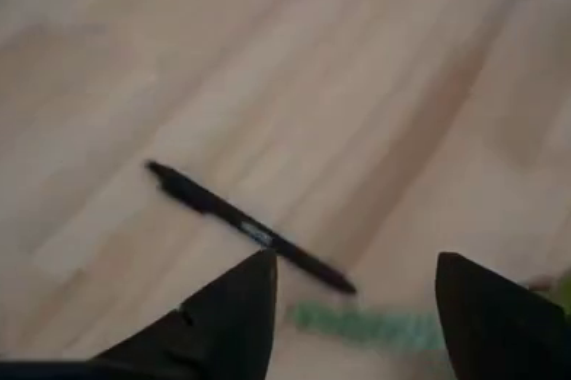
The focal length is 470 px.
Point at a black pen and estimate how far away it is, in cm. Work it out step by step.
Location: (178, 185)
Edge pixels: (147, 167), (352, 293)
Size in the image = sqrt((352 - 147)^2 + (293 - 167)^2) = 241 px
Actual size: about 14.0 cm
Depth = focal length * actual size / size in the image = 470 * 14.0 / 241 = 27.3 cm
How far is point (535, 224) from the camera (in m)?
0.338
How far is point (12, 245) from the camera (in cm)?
24.1
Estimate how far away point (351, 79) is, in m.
0.318
